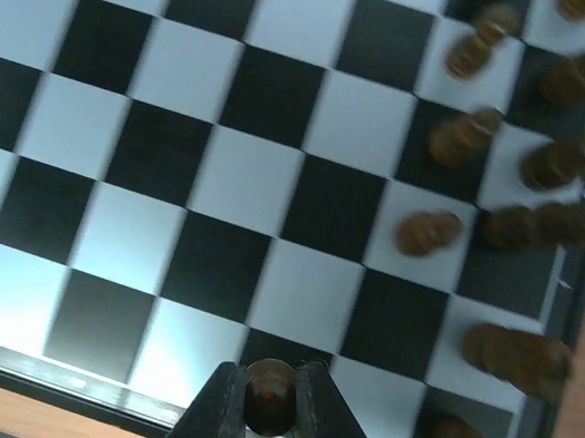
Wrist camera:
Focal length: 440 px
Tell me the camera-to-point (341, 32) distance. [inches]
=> 6.3 inches
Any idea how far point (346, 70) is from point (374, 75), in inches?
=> 0.4 inches
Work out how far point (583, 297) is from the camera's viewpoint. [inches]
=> 6.1 inches
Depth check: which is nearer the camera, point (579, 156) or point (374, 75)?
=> Point (579, 156)
